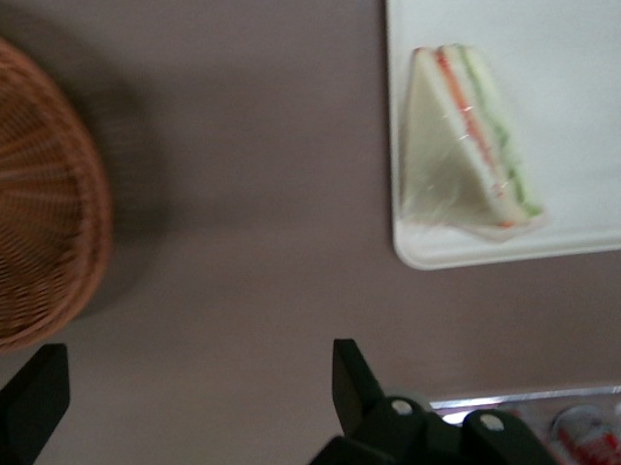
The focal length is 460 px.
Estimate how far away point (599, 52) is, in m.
0.36
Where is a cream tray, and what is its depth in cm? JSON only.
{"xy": [580, 43], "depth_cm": 35.5}
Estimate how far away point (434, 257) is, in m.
0.42
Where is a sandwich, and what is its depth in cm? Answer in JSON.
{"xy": [463, 156], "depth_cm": 36.0}
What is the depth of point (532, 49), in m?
0.36
